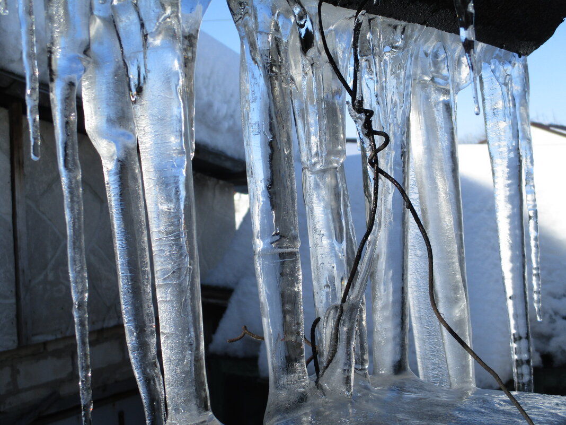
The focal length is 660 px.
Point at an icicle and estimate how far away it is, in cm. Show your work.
Pixel: (391, 205)
Edge pixels: (389, 372), (391, 20)
Apparent span = sqrt((391 - 389)^2 + (372 - 20)^2) = 352 px
Real span: about 25.6 cm
Distance = focal length * real span / apparent span = 660 * 25.6 / 352 = 48.0 cm
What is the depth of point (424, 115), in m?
0.54
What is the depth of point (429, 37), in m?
0.52
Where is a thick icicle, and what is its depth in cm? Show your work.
Pixel: (440, 201)
Edge pixels: (426, 28), (451, 385)
Apparent span = sqrt((451 - 426)^2 + (385 - 28)^2) = 358 px
Real span: about 29.0 cm
Distance = focal length * real span / apparent span = 660 * 29.0 / 358 = 53.5 cm
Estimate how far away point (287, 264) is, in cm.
42.6
